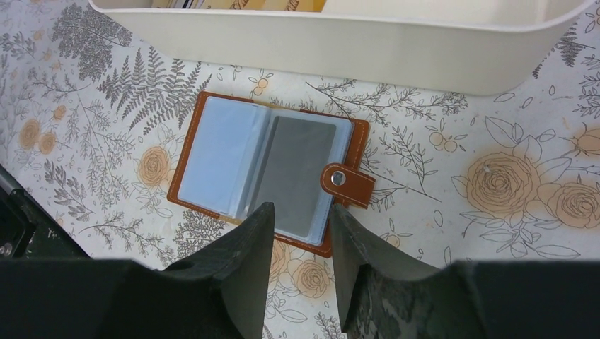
| depth reading for the spot at x=310, y=165 | 22.5 centimeters. |
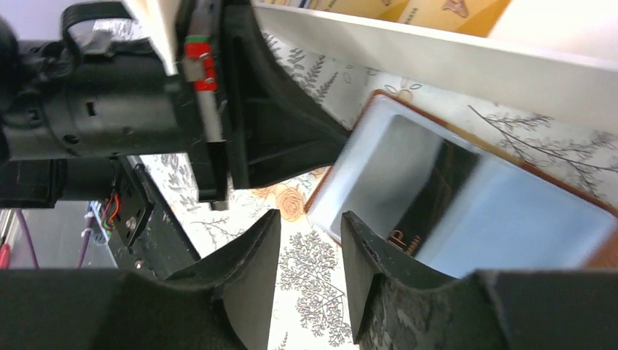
| depth reading for the spot at x=237, y=270 | 7.7 centimeters. |
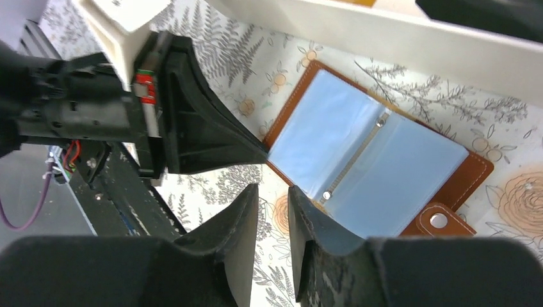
| depth reading for the spot at x=369, y=114 | 20.6 centimeters. |
